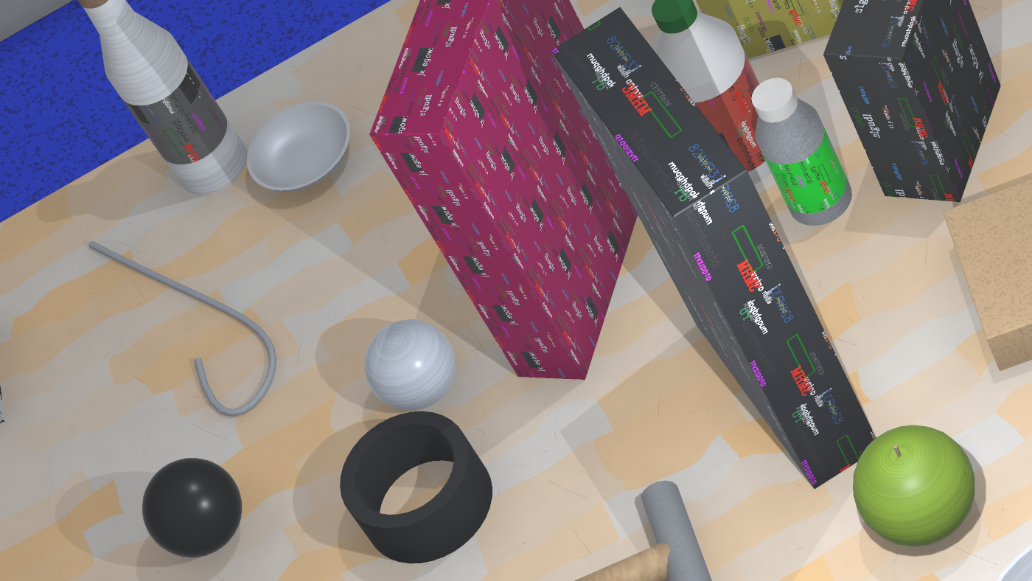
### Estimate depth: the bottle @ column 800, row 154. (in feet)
approximately 7.6 feet

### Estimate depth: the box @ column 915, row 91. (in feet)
approximately 7.4 feet

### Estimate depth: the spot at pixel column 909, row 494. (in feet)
approximately 7.0 feet

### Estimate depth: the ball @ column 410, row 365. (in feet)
approximately 7.8 feet

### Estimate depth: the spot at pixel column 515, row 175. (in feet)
approximately 7.4 feet

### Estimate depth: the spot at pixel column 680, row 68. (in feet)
approximately 7.7 feet

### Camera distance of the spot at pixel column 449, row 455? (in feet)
approximately 7.8 feet

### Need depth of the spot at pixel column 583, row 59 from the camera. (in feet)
approximately 7.0 feet

